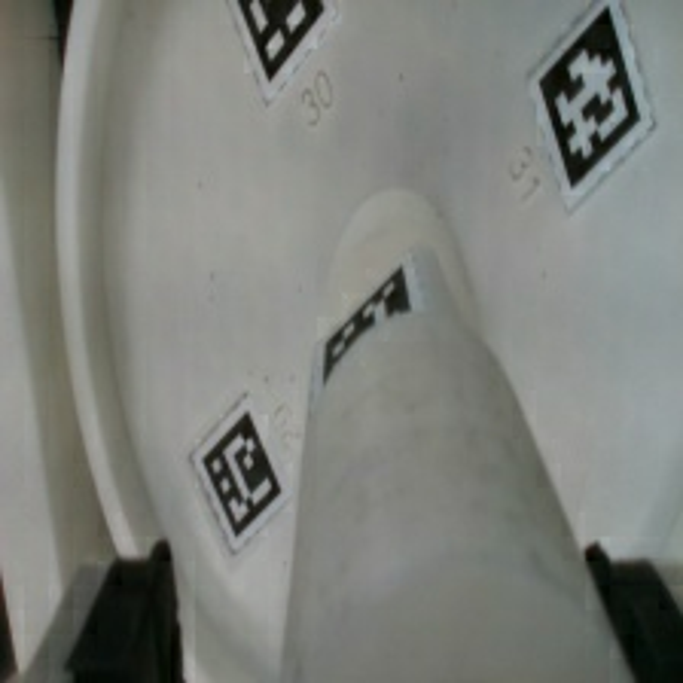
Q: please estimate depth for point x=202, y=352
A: 15.8 cm
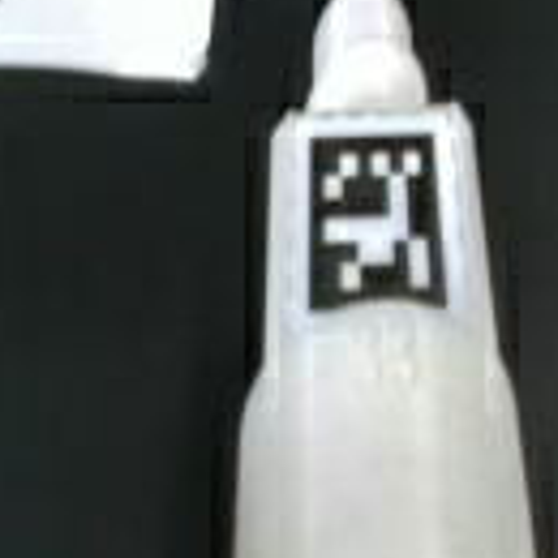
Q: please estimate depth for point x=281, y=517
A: 8.5 cm
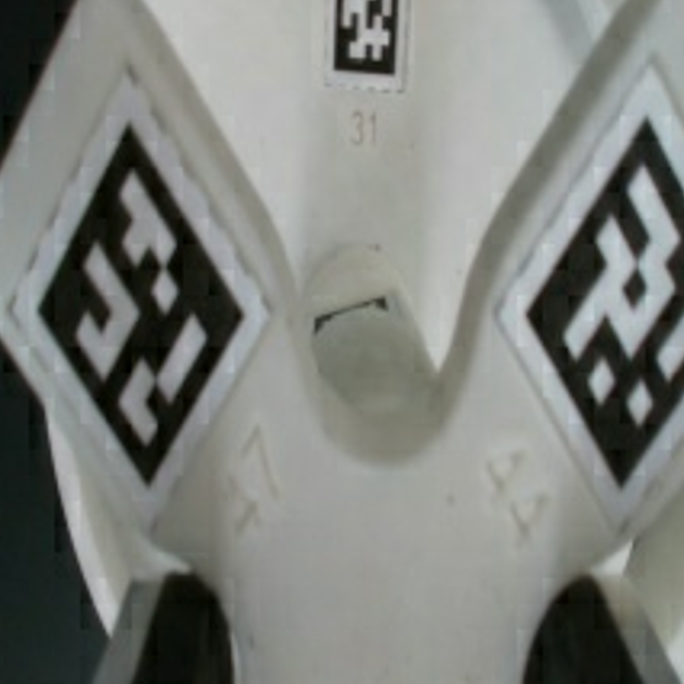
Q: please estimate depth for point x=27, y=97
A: 16.4 cm
